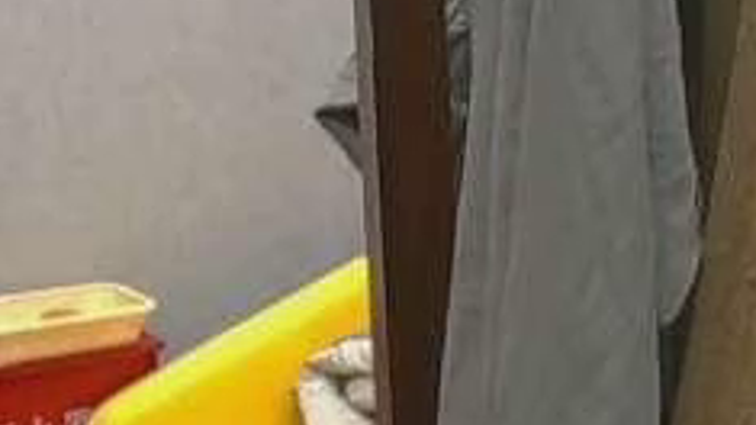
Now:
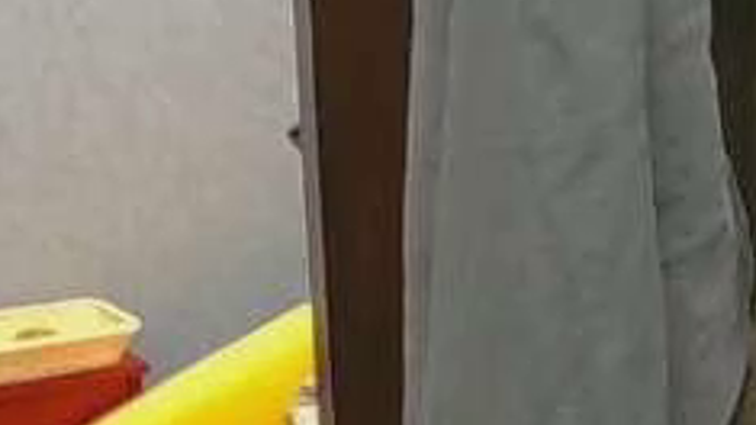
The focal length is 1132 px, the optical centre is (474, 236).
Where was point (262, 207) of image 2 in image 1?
[265, 197]
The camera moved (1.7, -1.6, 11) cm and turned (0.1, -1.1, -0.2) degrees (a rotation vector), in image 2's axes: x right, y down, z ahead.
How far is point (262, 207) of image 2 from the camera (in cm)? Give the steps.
Match in image 1: (265, 197)
Lens distortion: small
Corrected for the turn = (265, 197) rotated by (-0.1, 1.1, 0.2) degrees = (288, 198)
Disparity in x = 288 − 262 = 26 px
Pixels from centre = 288 − 474 = -186 px
Depth = (focal length × move right − pixels from centre × move ahead) / disparity = (1132 × 1.7 − (-186) × 11) / 26 = (1924.4 − (-2046)) / 26 = 3970.4 / 26 = 152.7 cm
